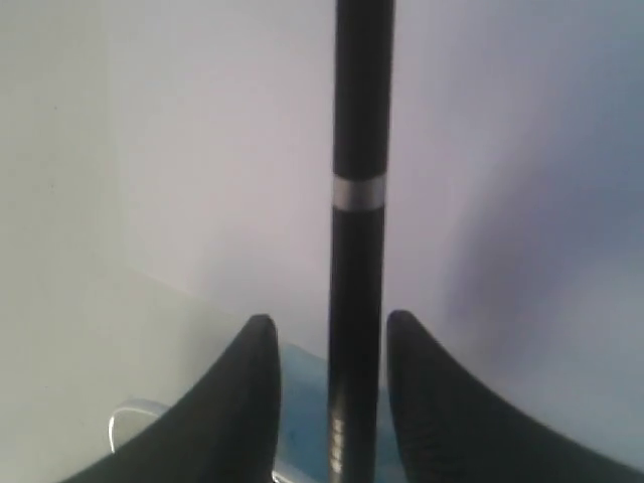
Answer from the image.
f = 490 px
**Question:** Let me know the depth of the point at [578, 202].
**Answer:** Roughly 4.0 inches from the viewpoint.

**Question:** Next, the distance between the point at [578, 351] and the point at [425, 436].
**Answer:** The distance is about 2.1 inches.

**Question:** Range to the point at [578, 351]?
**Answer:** Estimated at 4.2 inches.

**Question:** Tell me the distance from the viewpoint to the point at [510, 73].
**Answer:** I'd say 4.1 inches.

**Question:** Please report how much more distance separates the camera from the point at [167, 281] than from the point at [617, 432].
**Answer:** Around 3.8 inches, I think.

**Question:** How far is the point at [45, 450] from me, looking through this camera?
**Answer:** It's about 13.7 inches away.

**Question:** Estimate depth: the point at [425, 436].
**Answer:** That's 2.9 inches.

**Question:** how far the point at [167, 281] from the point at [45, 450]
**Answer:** Somewhere around 9.3 inches.

